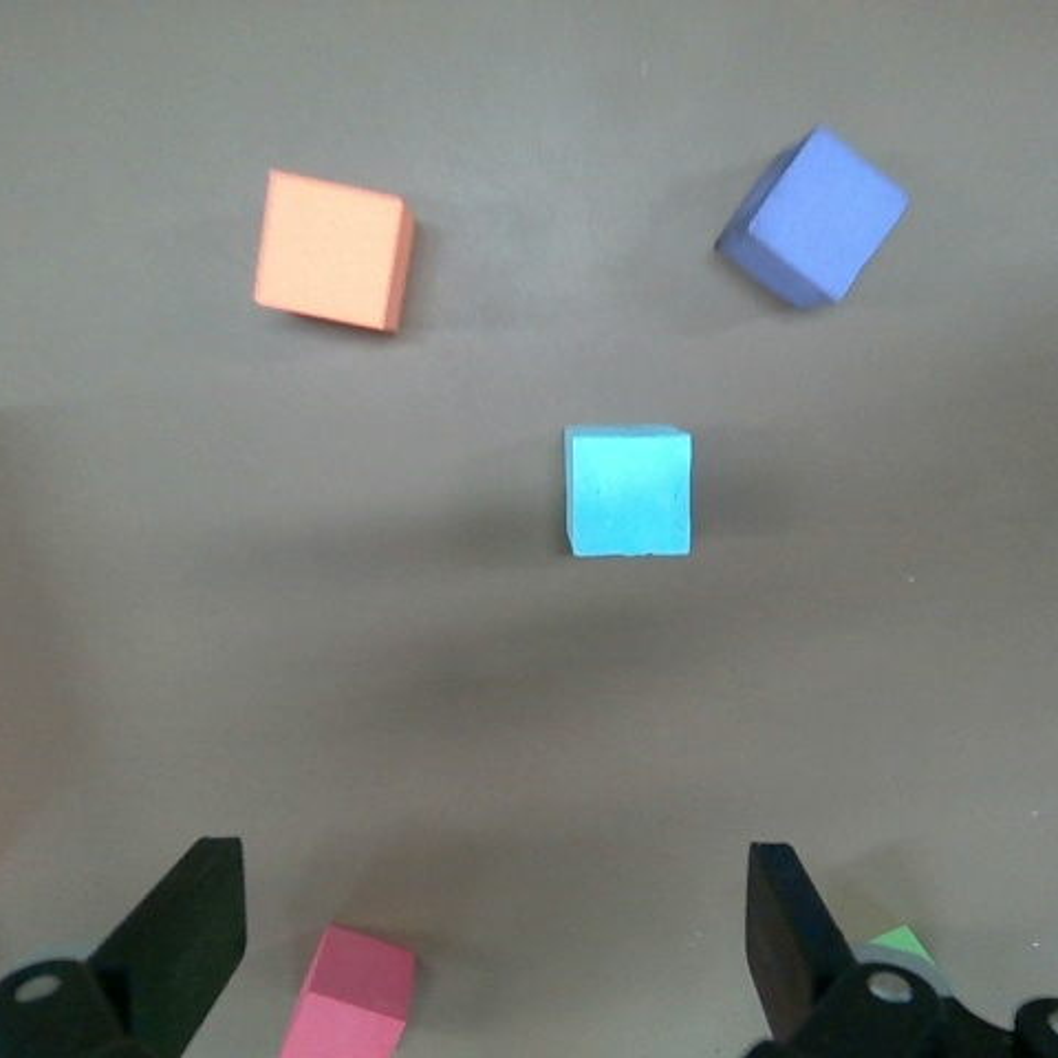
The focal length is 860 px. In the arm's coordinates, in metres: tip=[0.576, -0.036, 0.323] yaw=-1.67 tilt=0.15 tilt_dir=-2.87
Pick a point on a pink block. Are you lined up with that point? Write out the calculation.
Pink block: pixel (358, 990)
Where the gripper would land: (503, 516)
Error right in the image: about -0.092 m
Error up in the image: about -0.267 m
Image right, in the arm's axes = (cos(yaw), sin(yaw)) = (cos(-1.67), sin(-1.67)) = (-0.099, -0.995)
Image up, in the arm's axes = (-sin(yaw), cos(yaw)) = (0.995, -0.099)
Move = error right * image right + error up * image up = -0.092 * (-0.099, -0.995) + (-0.267) * (0.995, -0.099) = (-0.257, 0.118) m
Target = tip + move = (0.576, -0.036) + (-0.257, 0.118) = (0.319, 0.082) m
Length of the move = sqrt((-0.257)^2 + 0.118^2) = 0.283 m
Lined up (within 0.02 m)? 0.283 >= 0.02, so no
